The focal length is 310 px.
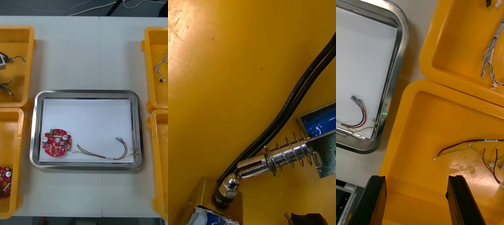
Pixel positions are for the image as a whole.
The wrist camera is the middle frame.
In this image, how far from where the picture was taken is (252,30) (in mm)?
87

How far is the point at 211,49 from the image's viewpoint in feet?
0.291

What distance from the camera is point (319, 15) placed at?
0.087m

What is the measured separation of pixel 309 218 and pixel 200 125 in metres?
0.044

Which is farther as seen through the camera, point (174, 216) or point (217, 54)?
point (174, 216)

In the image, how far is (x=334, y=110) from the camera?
9.1 cm

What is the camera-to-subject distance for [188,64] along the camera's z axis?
0.090 metres

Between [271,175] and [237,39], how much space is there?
0.047m

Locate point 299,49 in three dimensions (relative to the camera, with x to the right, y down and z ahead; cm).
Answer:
(1.4, -1.8, 9.0)

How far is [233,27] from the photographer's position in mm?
87

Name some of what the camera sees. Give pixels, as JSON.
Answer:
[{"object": "black cable", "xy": [311, 81]}]

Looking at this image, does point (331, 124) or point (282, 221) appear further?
point (282, 221)

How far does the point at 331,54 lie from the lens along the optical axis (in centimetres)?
8.8

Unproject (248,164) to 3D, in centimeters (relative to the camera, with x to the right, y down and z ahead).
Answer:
(-0.1, 1.6, 9.6)

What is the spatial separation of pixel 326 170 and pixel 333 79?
0.088ft

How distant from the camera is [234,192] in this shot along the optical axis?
9.7 cm

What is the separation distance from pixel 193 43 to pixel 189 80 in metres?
0.012
